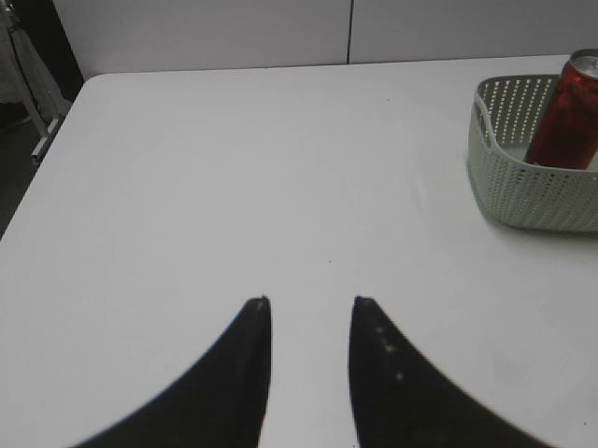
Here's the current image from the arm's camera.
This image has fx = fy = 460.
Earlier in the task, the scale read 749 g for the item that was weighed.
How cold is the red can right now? The photo can't show how cold the can is.
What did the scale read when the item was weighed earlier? 749 g
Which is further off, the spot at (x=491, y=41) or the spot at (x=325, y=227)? That's the spot at (x=491, y=41).
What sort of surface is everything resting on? A plain white tabletop
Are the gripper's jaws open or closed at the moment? The gripper is open.
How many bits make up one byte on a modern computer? Eight bits
